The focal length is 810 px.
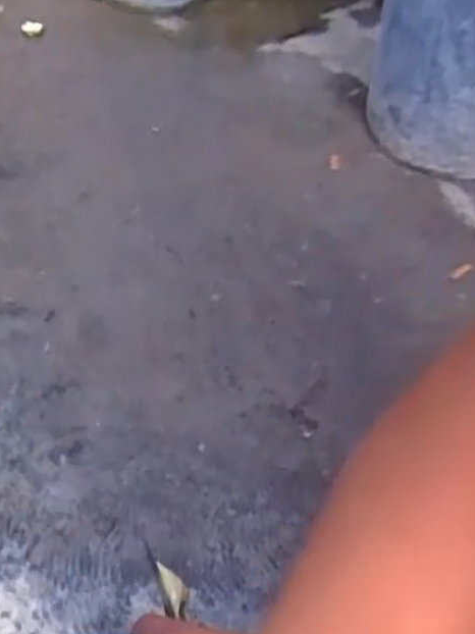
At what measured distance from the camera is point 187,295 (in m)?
1.06

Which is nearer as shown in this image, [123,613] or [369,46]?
[123,613]

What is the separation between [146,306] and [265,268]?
180mm

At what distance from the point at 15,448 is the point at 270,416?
297mm

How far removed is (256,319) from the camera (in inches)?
40.93

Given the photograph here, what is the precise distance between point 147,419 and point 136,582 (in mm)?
209

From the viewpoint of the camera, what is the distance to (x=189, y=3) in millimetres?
1523

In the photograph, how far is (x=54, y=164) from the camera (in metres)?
1.24

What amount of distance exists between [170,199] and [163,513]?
0.51 metres

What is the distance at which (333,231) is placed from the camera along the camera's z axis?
1.14 metres

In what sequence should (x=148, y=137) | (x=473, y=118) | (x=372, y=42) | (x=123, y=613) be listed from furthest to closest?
1. (x=372, y=42)
2. (x=148, y=137)
3. (x=473, y=118)
4. (x=123, y=613)

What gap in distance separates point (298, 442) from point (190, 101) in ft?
2.25

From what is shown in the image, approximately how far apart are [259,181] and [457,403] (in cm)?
96.0

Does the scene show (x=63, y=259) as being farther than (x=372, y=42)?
No

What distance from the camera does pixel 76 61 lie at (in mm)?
1379

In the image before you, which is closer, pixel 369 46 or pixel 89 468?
pixel 89 468

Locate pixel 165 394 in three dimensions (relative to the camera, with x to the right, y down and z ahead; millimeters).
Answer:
(-87, 96, 976)

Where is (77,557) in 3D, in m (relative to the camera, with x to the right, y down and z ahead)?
(-0.167, 0.250, 0.821)

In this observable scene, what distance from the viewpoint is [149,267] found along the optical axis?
113.0 centimetres

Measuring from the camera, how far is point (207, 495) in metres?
0.88

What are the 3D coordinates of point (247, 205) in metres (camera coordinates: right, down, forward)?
(0.014, -0.158, 1.201)

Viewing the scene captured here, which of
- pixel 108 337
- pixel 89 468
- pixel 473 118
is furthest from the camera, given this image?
pixel 473 118

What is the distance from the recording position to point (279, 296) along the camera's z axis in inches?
42.54
